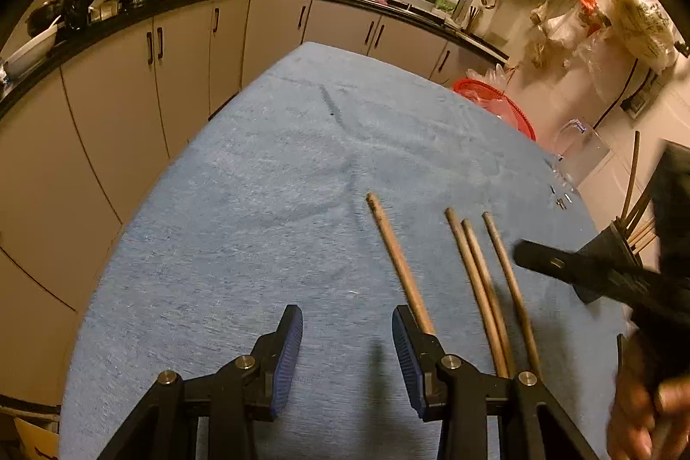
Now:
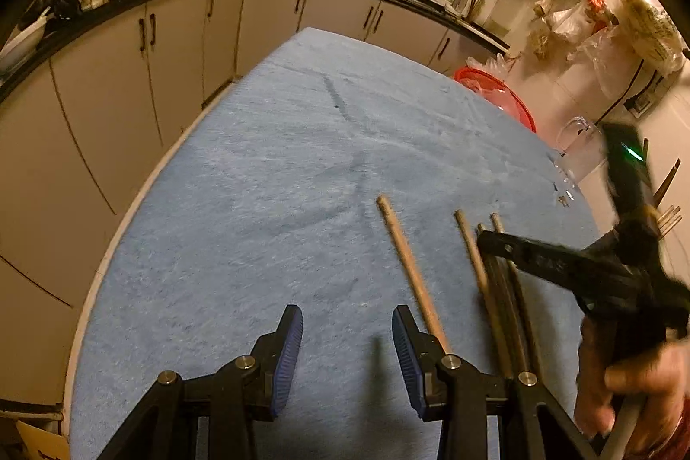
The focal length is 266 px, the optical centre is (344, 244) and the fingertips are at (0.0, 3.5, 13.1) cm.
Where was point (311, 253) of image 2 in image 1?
[300, 244]
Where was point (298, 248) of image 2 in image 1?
[288, 239]
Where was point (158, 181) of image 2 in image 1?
[161, 180]
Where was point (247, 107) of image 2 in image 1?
[247, 115]
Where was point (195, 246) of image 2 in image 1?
[192, 235]
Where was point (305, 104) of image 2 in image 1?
[301, 112]
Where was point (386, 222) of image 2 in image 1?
[375, 217]
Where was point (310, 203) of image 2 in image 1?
[302, 199]
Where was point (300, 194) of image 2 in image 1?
[293, 191]
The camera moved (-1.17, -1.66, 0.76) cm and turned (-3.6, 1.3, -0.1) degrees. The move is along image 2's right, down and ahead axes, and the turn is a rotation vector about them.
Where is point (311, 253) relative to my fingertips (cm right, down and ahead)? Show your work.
Same point in image 1: (300, 244)
Lens distortion: small
Corrected for the turn = (300, 244) rotated by (3.6, -1.3, 0.1) degrees = (294, 227)
Shift in y = 227 − 253 = -26 px
Pixels from centre = 227 − 244 = -17 px
Depth = (focal length × move down − pixels from centre × move ahead) / shift = (266 × (-1.66) − (-17) × 0.76) / (-26) = (-441.56 − (-12.92)) / (-26) = -428.64 / (-26) = 16.5 cm
Right of the camera = (x − centre x) × depth / focal length = (311 − 344) × 16.5 / 266 = -2.0 cm
Down from the camera = (y − centre y) × depth / focal length = (253 − 244) × 16.5 / 266 = 0.6 cm
From the fingertips = (right, down, depth) − fingertips = (-2.0, 0.6, 16.5) − (0.0, 3.5, 13.1) = (-2.0, -2.9, 3.4) cm
Between the fingers? no
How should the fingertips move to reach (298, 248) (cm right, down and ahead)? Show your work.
Same point in image 1: (288, 239)
Lens distortion: small
Corrected for the turn = (288, 239) rotated by (3.6, -1.3, 0.1) degrees = (281, 222)
Shift in y = 222 − 248 = -26 px
Pixels from centre = 222 − 244 = -22 px
Depth = (focal length × move down − pixels from centre × move ahead) / shift = (266 × (-1.66) − (-22) × 0.76) / (-26) = (-441.56 − (-16.72)) / (-26) = -424.84 / (-26) = 16.3 cm
Right of the camera = (x − centre x) × depth / focal length = (298 − 344) × 16.3 / 266 = -2.8 cm
Down from the camera = (y − centre y) × depth / focal length = (248 − 244) × 16.3 / 266 = 0.2 cm
From the fingertips = (right, down, depth) − fingertips = (-2.8, 0.2, 16.3) − (0.0, 3.5, 13.1) = (-2.8, -3.3, 3.2) cm
Between the fingers? no
